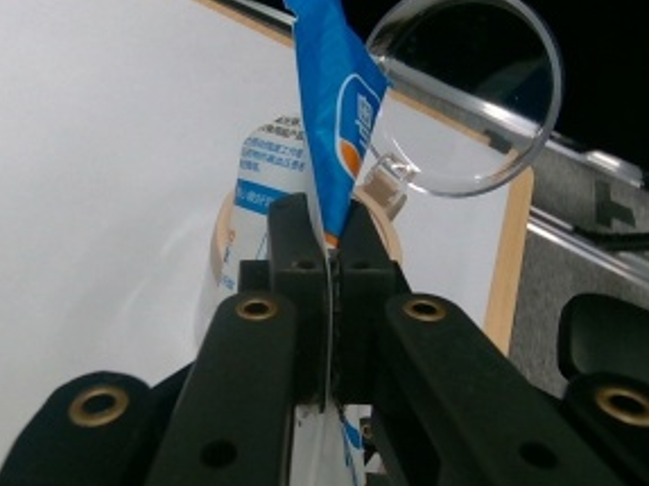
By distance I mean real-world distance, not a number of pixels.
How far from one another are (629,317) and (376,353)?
1.303ft

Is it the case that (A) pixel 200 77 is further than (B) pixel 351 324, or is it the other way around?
(A) pixel 200 77

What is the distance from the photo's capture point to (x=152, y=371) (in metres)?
0.245

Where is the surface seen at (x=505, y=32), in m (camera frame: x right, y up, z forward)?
(0.064, 0.075, 0.181)

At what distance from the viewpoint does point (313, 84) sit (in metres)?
0.109

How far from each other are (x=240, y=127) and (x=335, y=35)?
26.0 cm

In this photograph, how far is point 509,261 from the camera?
14.84 inches

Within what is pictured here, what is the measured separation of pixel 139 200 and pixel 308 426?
0.244m

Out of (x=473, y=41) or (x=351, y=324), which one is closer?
(x=351, y=324)

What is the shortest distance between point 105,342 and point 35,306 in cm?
4.2

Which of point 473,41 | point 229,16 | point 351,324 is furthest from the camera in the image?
point 229,16

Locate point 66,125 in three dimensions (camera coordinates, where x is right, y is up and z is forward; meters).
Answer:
(-0.171, 0.078, 0.311)

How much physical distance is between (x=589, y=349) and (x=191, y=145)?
12.89 inches

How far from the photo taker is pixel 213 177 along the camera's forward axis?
32.6cm

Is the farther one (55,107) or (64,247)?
(55,107)

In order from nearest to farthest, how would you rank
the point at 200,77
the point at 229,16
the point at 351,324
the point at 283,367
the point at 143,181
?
the point at 283,367, the point at 351,324, the point at 143,181, the point at 200,77, the point at 229,16

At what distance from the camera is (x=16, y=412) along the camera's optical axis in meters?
0.215

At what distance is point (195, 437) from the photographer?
0.172 ft

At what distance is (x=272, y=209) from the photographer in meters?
0.119

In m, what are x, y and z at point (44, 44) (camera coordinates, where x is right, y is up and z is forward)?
(-0.206, 0.147, 0.343)

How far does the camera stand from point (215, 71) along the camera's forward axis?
15.08 inches

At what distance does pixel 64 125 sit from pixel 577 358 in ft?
1.312

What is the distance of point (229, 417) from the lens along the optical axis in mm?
56
